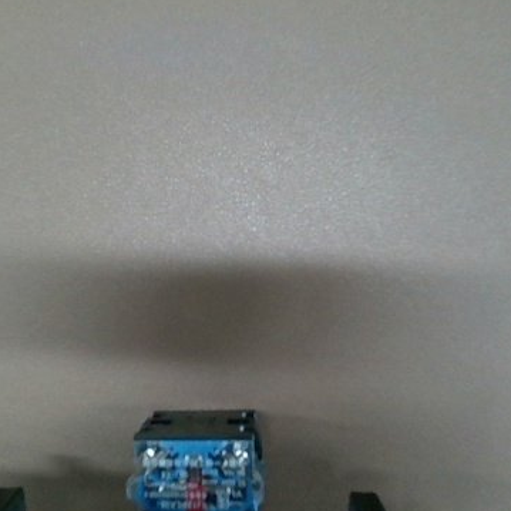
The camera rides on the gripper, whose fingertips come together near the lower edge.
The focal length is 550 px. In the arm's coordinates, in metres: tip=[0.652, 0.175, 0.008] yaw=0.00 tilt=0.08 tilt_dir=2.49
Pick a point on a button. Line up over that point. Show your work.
Button: at (194, 496)
Where the gripper would land: (192, 505)
Gap right in the image ~ 0.003 m
Gap up in the image ~ 0.010 m
Image right, in the arm's axes = (cos(yaw), sin(yaw)) = (cos(0.00), sin(0.00)) = (1.000, 0.000)
Image up, in the arm's axes = (-sin(yaw), cos(yaw)) = (0.000, 1.000)
Move = gap right * image right + gap up * image up = 0.003 * (1.000, 0.000) + 0.010 * (0.000, 1.000) = (0.003, 0.010) m
Target = tip + move = (0.652, 0.175) + (0.003, 0.010) = (0.655, 0.185) m
Length of the move = sqrt(0.003**2 + 0.010**2) = 0.010 m
Lined up to begin with (within 0.02 m)? 0.010 < 0.02, so yes
